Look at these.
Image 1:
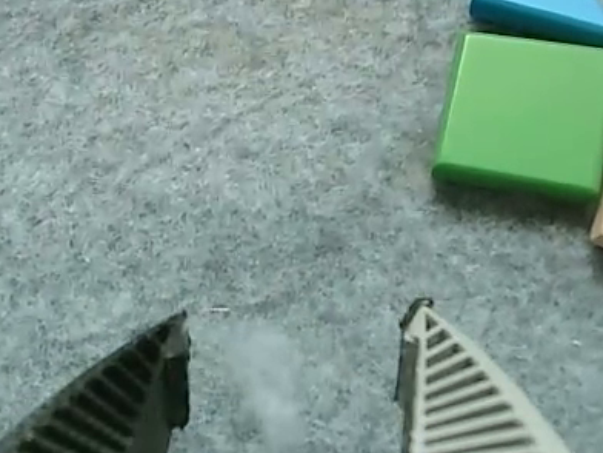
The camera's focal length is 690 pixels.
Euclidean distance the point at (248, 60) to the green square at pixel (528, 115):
70 millimetres.
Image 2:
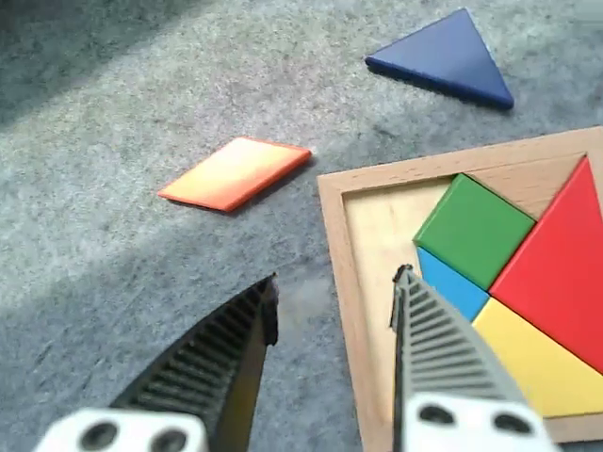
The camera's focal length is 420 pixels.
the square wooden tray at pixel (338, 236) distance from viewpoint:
185 millimetres.
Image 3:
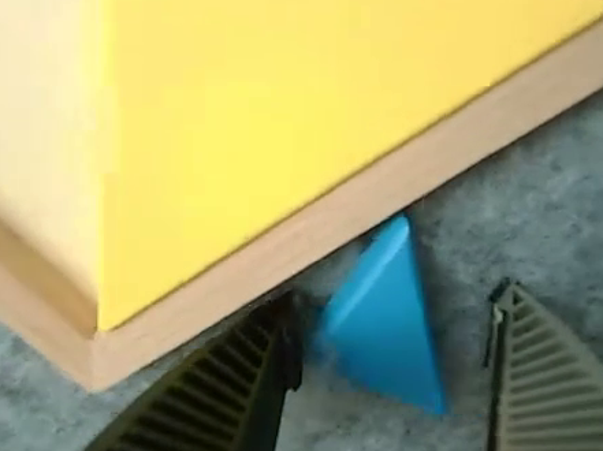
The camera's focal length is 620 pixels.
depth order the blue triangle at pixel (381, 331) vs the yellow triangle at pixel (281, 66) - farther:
The blue triangle.
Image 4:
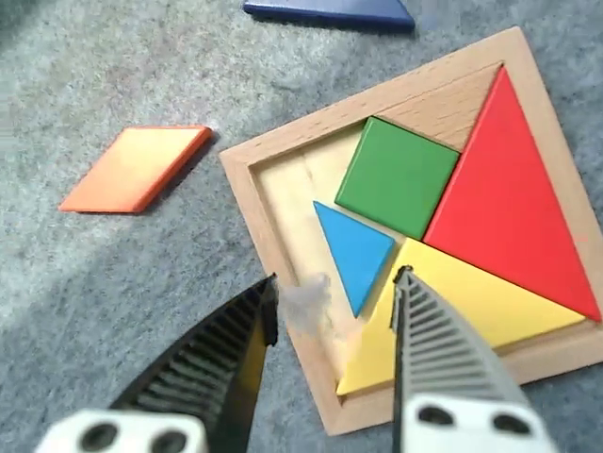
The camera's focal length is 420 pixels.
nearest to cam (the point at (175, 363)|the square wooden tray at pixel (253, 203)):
The point at (175, 363).
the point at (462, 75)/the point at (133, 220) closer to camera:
The point at (462, 75).
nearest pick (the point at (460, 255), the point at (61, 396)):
The point at (460, 255).
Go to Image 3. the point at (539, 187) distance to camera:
105 millimetres.
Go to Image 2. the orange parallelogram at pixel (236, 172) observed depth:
193 millimetres.
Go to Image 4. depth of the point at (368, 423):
167 millimetres.
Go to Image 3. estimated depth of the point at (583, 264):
112 millimetres.
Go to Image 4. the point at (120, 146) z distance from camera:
175 millimetres.
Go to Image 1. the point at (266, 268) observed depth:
167 millimetres.
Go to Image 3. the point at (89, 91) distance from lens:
96 millimetres.
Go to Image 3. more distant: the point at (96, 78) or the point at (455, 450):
The point at (455, 450).
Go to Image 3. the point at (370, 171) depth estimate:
95 millimetres.
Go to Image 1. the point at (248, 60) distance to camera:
183 millimetres.
